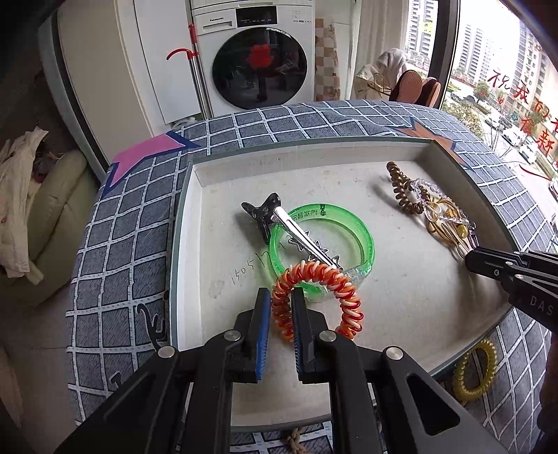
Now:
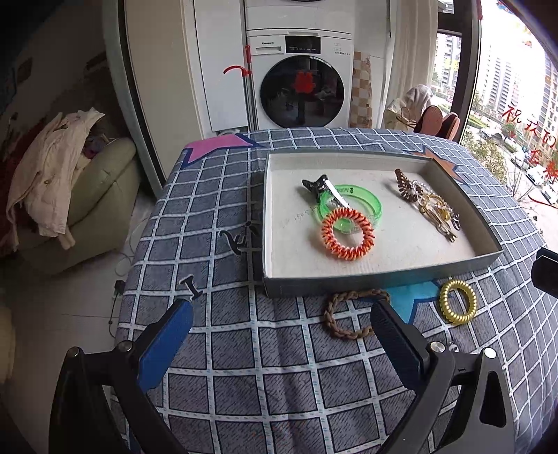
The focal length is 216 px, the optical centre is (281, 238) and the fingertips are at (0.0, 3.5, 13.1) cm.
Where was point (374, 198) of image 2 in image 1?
[360, 225]
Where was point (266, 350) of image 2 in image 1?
out of view
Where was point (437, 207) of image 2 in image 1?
[450, 219]
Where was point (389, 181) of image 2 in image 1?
[379, 181]
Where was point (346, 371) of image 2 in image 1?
out of view
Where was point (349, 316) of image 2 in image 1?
[324, 435]
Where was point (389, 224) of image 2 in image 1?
[384, 266]
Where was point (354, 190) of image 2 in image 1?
[327, 211]
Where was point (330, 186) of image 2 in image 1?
[284, 216]
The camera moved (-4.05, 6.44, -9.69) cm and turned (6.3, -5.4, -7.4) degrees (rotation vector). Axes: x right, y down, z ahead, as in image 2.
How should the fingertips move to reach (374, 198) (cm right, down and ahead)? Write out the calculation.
Same point in image 1: (360, 225)
Lens distortion: small
Without the rotation = (360, 225) rotated by (-6.3, 5.4, 7.4) degrees = (384, 261)
Disparity in y = 261 − 198 = 63 px
Pixels from centre = 261 − 238 = 23 px
Depth = (focal length × move down − pixels from centre × move ahead) ÷ disparity = (216 × 6.44 − 23 × (-9.69)) ÷ 63 = (1391.04 − (-222.87)) ÷ 63 = 1613.91 ÷ 63 = 25.6 cm
Right of the camera ≈ 12.0 cm
Down from the camera ≈ -5.1 cm
From the fingertips = (right, down, depth) − fingertips = (12.0, -5.1, 25.6) − (0.0, 3.5, 13.1) = (12.0, -8.6, 12.5) cm
Between the fingers? no
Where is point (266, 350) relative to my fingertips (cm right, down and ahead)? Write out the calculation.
Same point in image 1: out of view, so can't triangulate
Estimated depth ≈ 15.3 cm
Right of the camera ≈ -1.2 cm
Down from the camera ≈ 8.7 cm
From the fingertips = (right, down, depth) − fingertips = (-1.2, 8.7, 15.3) − (0.0, 3.5, 13.1) = (-1.2, 5.2, 2.2) cm
Between the fingers? no
